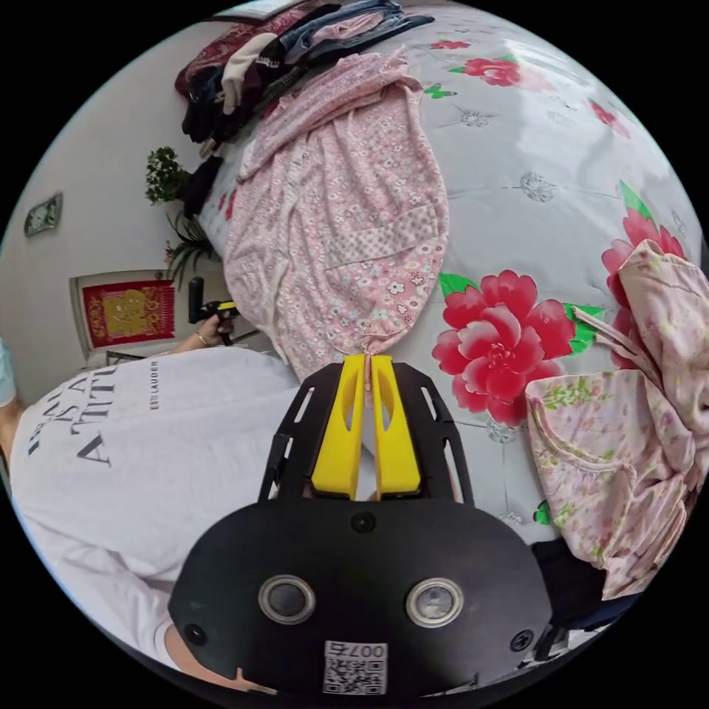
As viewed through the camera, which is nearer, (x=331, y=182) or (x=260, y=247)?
(x=331, y=182)

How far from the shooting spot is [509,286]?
13.5cm

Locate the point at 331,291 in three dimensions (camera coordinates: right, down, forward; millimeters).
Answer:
(-24, -84, 241)

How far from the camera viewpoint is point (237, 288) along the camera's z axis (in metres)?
0.399

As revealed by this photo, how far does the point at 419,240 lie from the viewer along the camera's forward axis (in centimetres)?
16.5

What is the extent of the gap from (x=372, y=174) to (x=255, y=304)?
11.46 inches

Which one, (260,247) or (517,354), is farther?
(260,247)

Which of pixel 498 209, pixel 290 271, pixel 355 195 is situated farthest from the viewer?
pixel 290 271

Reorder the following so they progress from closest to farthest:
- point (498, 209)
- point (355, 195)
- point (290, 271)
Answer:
point (498, 209)
point (355, 195)
point (290, 271)

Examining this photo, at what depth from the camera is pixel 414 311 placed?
177mm

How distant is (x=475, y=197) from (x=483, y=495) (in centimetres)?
28.8

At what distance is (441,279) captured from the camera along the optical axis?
170 millimetres

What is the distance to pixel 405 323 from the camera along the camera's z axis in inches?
7.13

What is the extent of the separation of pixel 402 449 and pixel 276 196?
41.1 cm

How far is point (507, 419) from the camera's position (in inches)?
5.86

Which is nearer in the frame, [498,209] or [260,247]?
[498,209]

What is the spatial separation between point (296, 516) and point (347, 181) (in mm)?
308

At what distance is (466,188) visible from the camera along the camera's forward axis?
13.4 cm

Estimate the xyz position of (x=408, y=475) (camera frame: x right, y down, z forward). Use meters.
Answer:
(0.018, 0.037, 0.061)

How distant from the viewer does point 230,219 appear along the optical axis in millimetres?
445

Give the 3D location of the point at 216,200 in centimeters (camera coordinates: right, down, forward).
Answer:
(-52.1, -61.7, 55.0)

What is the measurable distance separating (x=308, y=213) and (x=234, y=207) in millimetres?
338

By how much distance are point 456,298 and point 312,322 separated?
178 millimetres
